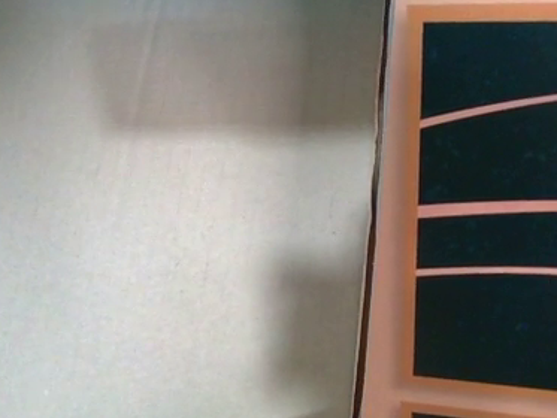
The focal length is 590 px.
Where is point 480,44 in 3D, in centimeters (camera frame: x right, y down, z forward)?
(14.1, -11.5, 40.6)

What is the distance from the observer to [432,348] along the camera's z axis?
0.510m

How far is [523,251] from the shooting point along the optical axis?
452mm

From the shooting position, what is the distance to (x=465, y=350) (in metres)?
0.501

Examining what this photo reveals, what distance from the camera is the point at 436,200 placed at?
459mm

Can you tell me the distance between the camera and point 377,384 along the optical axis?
0.544m

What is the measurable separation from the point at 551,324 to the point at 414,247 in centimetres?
13.3

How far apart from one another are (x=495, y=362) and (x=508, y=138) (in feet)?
0.661

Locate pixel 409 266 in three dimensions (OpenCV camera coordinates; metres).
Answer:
(0.111, 0.048, 0.487)

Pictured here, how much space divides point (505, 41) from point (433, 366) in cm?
28.5

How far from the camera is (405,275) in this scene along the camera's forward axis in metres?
0.491

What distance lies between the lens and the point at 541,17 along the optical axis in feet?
1.273

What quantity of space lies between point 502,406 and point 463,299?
117mm

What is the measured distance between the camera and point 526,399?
501 mm

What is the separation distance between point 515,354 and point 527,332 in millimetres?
25

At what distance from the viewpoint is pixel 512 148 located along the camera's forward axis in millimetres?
426

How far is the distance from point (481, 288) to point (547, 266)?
56mm

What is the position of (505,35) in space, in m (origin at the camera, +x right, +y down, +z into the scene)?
(0.156, -0.120, 0.399)
